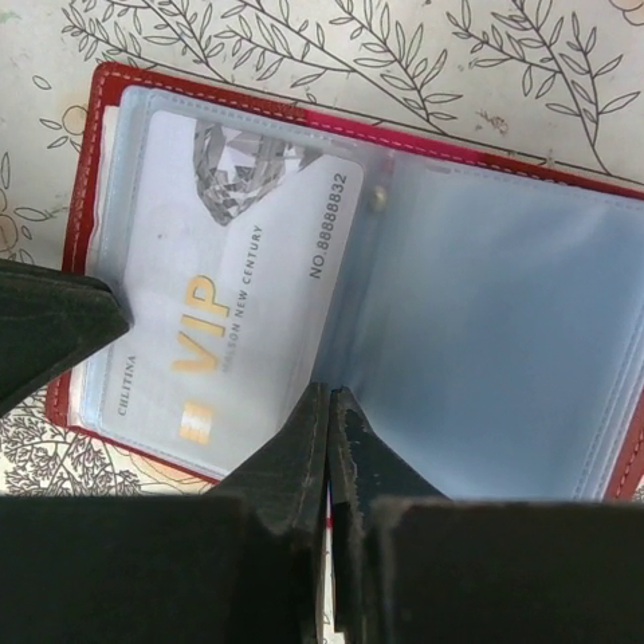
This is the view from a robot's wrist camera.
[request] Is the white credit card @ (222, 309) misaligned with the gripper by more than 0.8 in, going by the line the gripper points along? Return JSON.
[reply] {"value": true}
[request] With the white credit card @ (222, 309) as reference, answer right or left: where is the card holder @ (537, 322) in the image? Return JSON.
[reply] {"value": "right"}
